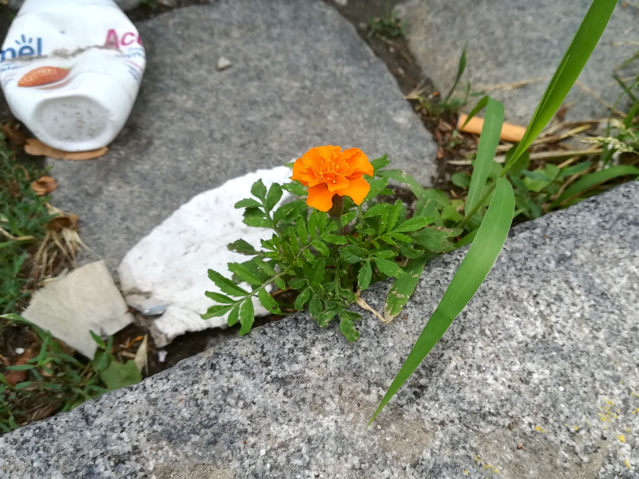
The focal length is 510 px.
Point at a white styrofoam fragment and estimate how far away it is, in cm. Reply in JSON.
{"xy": [192, 256], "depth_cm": 25.6}
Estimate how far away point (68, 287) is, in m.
0.242
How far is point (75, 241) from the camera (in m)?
0.255
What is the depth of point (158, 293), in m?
0.247
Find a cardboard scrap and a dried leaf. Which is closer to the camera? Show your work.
Cardboard scrap: pixel (80, 306), depth ≈ 23.8 cm
Dried leaf: pixel (59, 153), depth ≈ 27.4 cm
Compare the depths: 23.8 < 27.4
Answer: cardboard scrap
